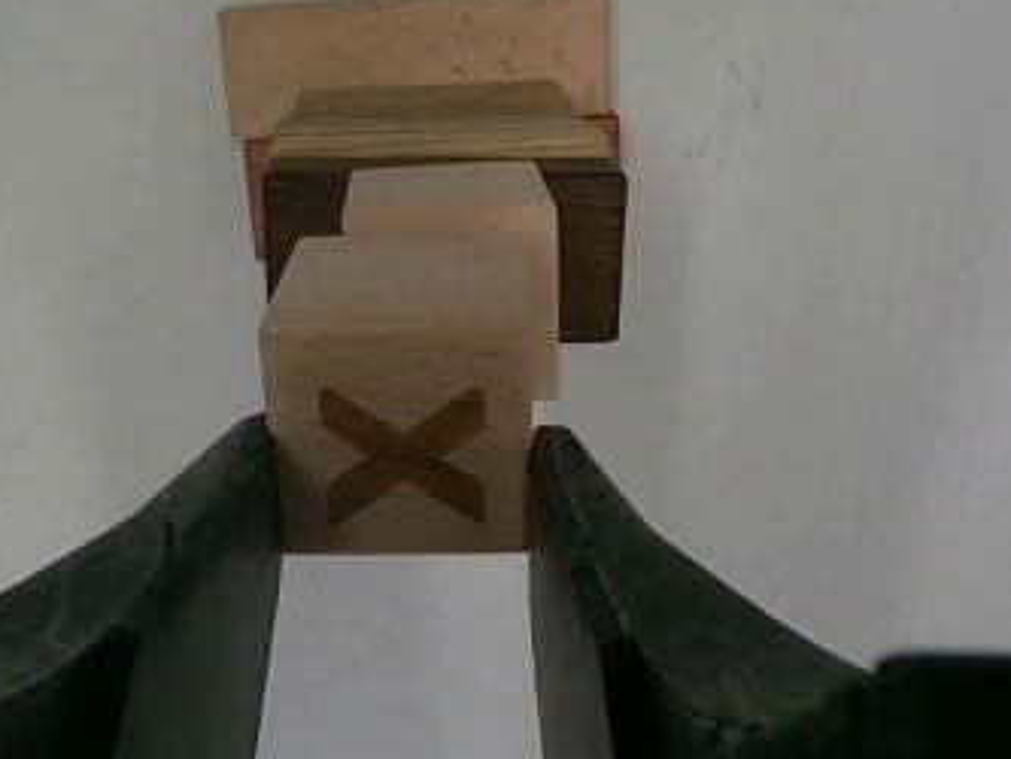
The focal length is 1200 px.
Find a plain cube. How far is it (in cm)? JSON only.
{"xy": [475, 198], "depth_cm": 16.9}
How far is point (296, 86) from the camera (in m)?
0.28
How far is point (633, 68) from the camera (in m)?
0.29
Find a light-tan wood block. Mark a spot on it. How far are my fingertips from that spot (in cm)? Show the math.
Where the fingertips would meet: at (406, 445), depth ~ 14.9 cm
Light-tan wood block: at (396, 341), depth ~ 13.0 cm
Forward = object depth - fingertip depth = 13.0 - 14.9 = -1.9 cm
Right of the fingertips ~ 0.0 cm
Down from the fingertips ~ -1.4 cm
Straight-line distance = sqrt(forward**2 + right**2 + down**2) = sqrt((-1.9)**2 + 0.0**2 + (-1.4)**2) = 2.4 cm
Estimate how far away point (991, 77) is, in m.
0.30
